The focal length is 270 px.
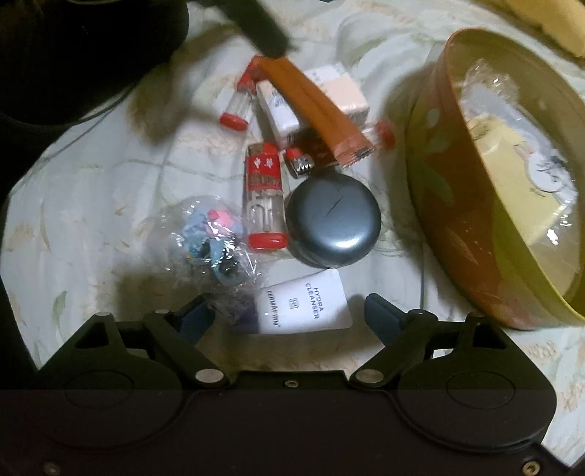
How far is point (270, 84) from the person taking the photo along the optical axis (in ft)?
0.61

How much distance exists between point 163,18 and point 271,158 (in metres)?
0.21

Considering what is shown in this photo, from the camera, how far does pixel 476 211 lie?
0.393 feet

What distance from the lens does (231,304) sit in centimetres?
15.2

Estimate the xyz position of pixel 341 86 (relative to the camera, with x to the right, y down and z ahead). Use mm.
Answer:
(38, -107, 182)

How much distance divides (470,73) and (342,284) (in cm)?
24.8

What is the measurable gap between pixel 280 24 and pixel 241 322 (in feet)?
0.95

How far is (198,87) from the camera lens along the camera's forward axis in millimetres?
207

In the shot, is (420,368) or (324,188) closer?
(420,368)

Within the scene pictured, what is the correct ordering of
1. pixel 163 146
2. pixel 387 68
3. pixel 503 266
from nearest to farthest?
1. pixel 503 266
2. pixel 163 146
3. pixel 387 68

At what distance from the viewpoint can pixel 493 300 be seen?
0.14 m

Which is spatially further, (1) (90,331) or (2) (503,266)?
(2) (503,266)

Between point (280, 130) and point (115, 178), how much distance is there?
0.454 ft

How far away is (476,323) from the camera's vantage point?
0.07 metres

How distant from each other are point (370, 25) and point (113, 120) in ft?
0.94

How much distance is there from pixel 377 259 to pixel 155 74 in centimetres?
26.9

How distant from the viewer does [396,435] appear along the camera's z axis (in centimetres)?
3.6

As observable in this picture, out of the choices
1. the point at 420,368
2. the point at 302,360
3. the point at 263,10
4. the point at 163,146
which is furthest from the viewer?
the point at 263,10

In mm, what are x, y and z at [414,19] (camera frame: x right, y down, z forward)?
(154, -261, 237)

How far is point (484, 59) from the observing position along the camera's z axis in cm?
18.3

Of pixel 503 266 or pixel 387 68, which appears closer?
pixel 503 266

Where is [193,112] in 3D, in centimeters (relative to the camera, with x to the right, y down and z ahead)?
(-8.0, -9.7, 20.0)

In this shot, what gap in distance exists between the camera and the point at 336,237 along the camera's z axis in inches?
6.27
